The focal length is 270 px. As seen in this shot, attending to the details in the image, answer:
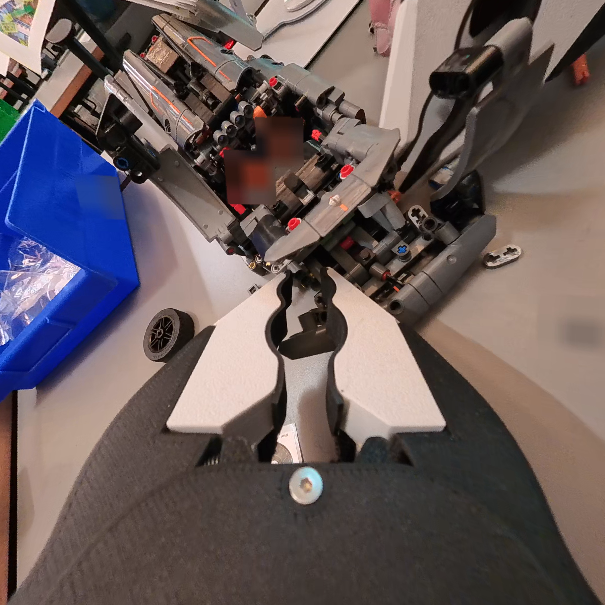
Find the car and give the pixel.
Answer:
[289, 175]

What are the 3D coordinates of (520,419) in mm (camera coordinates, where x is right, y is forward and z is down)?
(89, 107, 47)

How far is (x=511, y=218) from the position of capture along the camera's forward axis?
131 millimetres

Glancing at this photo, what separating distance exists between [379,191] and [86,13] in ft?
4.625

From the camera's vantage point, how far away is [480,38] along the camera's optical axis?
11.1 cm

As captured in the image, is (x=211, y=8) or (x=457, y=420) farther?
(x=211, y=8)

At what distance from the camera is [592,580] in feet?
0.283

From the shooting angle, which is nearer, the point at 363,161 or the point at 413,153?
the point at 363,161

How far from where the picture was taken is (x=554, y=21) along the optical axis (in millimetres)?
92

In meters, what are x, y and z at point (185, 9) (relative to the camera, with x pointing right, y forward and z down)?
(-0.076, 0.175, -0.193)

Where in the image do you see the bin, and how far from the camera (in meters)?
[63,201], 0.253 meters

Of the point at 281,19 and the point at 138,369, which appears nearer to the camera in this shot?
the point at 138,369

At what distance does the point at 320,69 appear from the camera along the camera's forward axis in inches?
9.75

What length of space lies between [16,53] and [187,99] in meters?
0.122

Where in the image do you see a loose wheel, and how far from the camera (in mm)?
[168,334], 209 mm

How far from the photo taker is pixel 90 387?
0.261 metres

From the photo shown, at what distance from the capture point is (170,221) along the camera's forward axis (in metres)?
0.289

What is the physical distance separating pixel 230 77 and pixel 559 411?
24.5cm

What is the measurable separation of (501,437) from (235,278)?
189mm

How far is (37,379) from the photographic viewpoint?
0.299 metres
